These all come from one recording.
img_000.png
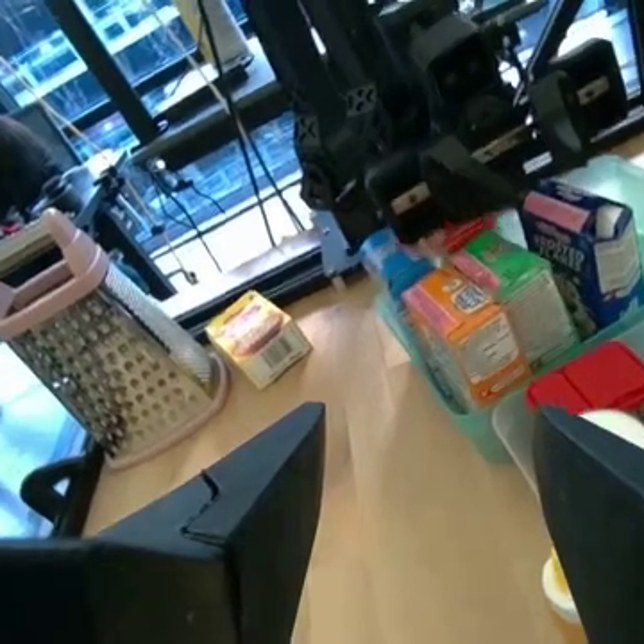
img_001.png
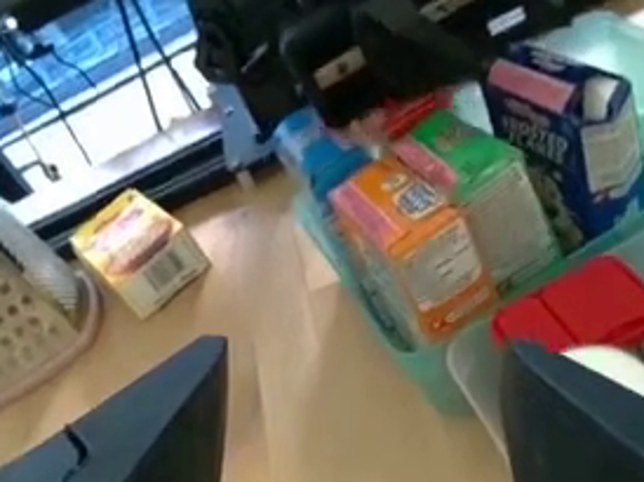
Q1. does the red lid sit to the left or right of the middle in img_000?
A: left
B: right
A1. B: right

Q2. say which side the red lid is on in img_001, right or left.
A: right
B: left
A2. A: right

